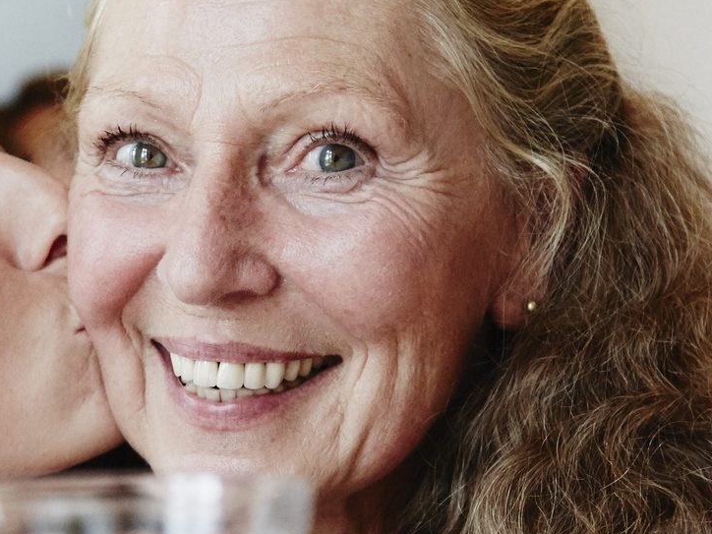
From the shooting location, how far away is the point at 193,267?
4.47 feet

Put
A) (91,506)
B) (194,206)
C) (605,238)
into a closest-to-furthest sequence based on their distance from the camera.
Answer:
(91,506) < (194,206) < (605,238)

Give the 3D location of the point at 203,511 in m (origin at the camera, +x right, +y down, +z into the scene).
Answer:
(-0.06, 0.10, 0.65)

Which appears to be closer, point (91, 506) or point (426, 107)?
point (91, 506)

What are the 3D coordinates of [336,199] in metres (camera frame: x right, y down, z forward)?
(-0.02, -0.06, 1.44)

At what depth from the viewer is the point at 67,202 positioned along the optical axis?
1673 millimetres

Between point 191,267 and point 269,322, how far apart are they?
0.30 feet

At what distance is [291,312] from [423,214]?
0.15 m

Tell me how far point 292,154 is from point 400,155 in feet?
0.32

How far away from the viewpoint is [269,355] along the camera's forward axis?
142 cm

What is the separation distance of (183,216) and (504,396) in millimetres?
401

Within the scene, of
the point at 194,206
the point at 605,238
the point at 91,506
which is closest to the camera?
the point at 91,506

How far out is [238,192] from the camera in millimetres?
1413

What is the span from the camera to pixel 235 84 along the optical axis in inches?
55.7

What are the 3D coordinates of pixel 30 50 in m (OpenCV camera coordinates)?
(-0.60, -0.40, 2.95)

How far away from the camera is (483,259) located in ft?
5.13

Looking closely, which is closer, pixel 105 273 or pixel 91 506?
pixel 91 506

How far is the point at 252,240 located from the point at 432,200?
18 cm

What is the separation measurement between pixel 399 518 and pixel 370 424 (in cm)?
19

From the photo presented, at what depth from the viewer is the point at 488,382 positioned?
1636mm

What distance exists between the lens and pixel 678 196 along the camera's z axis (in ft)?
5.72

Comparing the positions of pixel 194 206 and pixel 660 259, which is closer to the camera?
pixel 194 206

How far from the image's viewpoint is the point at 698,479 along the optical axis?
1.54 metres
